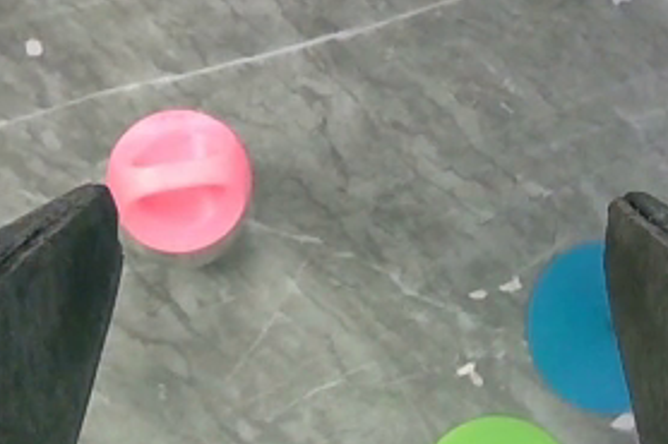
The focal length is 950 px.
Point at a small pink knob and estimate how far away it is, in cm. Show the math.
Pixel: (179, 171)
Edges: (106, 183), (251, 183)
Size in pixels = 251 − 106 = 145 px
Actual size ≈ 4.0 cm
Depth = focal length × actual size ÷ size in pixels = 950 × 4.0 ÷ 145 = 26.2 cm
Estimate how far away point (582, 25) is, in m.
0.44
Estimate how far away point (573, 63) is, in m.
0.44
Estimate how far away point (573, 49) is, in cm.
44.1
